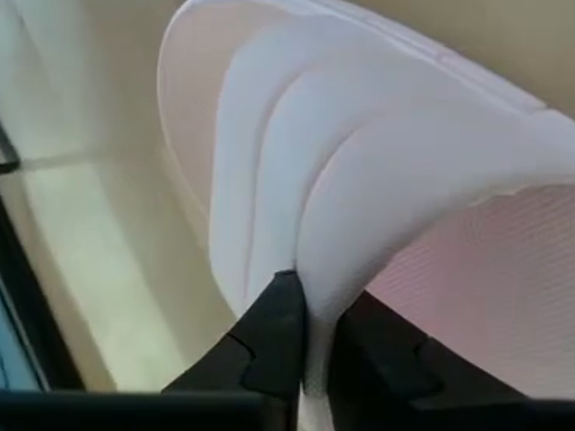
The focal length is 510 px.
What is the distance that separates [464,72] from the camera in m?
0.14

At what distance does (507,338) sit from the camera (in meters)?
0.15

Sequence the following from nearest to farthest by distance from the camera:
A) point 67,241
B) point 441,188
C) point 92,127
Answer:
point 441,188
point 92,127
point 67,241

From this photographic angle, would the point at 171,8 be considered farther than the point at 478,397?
Yes

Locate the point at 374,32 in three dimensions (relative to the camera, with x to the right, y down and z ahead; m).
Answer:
(0.024, -0.052, 0.144)

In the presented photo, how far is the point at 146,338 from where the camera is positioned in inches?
10.29

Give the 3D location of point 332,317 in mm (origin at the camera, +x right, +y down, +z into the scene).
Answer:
(8, 18, 91)

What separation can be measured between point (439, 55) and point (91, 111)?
0.576ft

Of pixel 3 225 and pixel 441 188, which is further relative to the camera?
pixel 3 225

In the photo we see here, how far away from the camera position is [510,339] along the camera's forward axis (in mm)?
153

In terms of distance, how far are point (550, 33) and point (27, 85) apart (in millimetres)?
259

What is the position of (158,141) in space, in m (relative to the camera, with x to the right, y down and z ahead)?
(-0.058, -0.034, 0.226)

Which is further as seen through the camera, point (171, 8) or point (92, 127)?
point (92, 127)

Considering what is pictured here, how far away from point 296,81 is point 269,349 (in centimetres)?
8.0

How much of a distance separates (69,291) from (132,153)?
0.11 metres

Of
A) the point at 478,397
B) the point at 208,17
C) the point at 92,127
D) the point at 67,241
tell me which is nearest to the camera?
the point at 478,397

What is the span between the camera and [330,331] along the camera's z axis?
92 millimetres

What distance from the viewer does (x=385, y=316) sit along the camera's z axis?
3.25 inches

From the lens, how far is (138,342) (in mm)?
267

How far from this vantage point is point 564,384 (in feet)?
0.49

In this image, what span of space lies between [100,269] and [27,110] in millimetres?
102

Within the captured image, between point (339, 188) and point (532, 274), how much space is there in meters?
0.08

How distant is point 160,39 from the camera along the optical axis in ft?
0.70
